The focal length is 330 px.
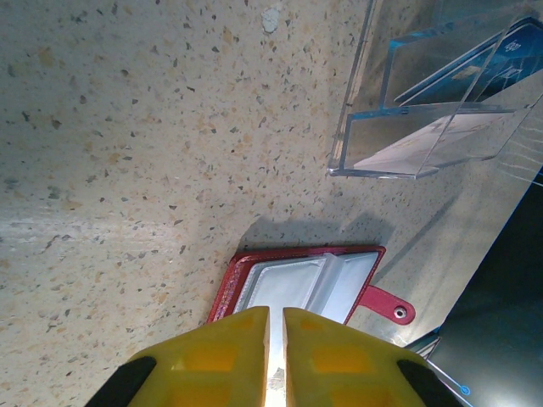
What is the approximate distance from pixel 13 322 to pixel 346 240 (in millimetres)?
183

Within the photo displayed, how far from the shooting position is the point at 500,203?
19.18 inches

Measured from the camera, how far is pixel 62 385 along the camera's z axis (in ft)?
0.428

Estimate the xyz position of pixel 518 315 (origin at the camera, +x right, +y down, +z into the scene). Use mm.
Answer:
(467, 212, 617)

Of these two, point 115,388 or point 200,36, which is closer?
point 115,388

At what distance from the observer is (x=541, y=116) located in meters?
0.411

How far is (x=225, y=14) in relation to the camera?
0.105 metres

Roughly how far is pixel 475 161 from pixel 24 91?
36.4 cm

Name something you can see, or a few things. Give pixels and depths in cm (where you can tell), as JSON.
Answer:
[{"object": "speckled table", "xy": [127, 127], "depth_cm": 10.2}, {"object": "card holder", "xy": [293, 284], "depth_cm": 19.2}, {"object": "clear box", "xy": [424, 140]}]

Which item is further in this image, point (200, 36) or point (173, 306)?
point (173, 306)

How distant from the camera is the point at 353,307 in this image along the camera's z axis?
27.2cm

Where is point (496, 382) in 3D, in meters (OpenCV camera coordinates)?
(0.438, 0.350, 0.635)

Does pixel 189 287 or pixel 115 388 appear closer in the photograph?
pixel 115 388

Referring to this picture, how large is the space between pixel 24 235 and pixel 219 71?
0.260 ft

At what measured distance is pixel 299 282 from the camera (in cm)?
19.6

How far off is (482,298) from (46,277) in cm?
76.2

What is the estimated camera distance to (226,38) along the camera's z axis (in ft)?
0.357

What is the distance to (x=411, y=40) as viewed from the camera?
0.537 ft
